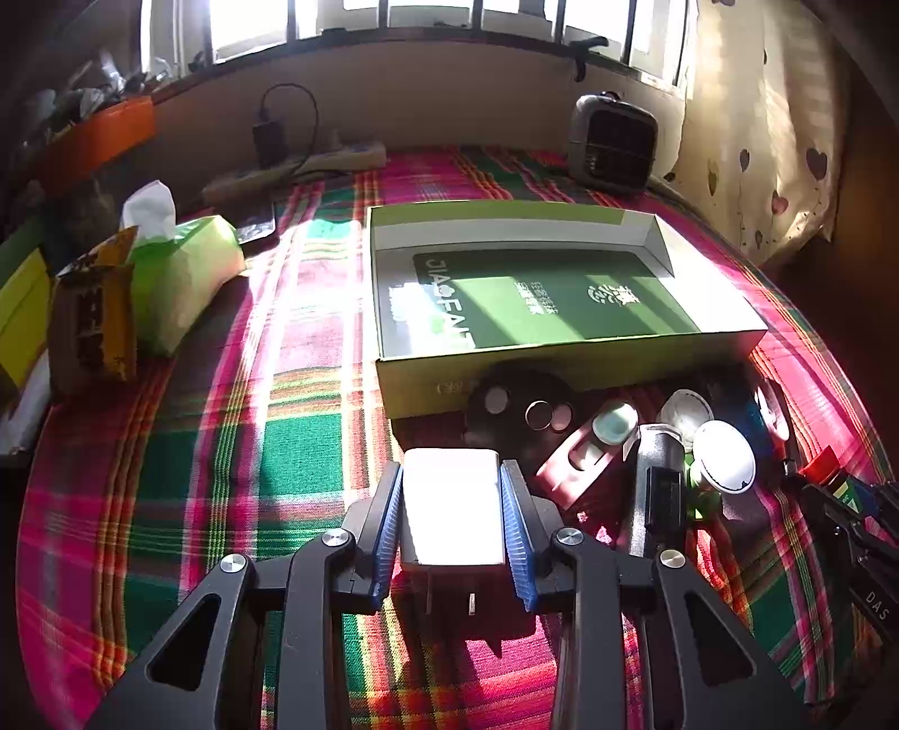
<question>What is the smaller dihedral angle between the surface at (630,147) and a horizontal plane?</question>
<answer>84 deg</answer>
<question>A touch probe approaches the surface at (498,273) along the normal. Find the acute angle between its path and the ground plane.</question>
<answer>90 deg</answer>
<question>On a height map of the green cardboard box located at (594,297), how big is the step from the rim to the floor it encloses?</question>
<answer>0.033 metres</answer>
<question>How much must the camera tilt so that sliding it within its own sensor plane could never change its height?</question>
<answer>42 deg</answer>
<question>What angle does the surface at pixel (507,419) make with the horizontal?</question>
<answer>35 deg</answer>
